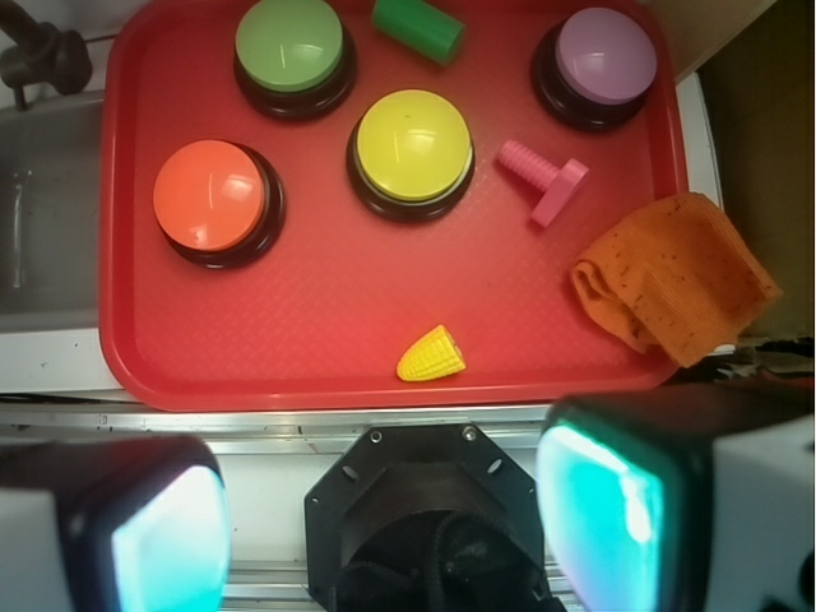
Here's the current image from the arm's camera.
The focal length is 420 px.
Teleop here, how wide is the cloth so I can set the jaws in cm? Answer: 10.0 cm
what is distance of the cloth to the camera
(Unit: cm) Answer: 26.2 cm
